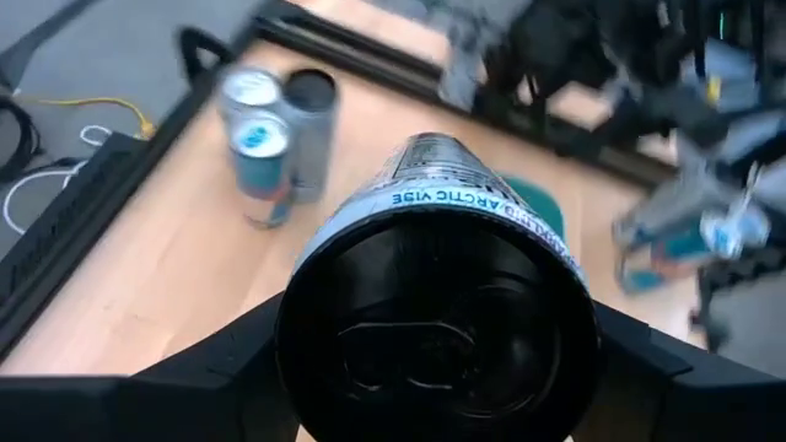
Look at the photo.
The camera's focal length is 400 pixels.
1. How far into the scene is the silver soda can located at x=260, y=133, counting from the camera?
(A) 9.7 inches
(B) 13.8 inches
B
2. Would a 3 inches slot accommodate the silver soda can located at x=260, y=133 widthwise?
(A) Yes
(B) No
A
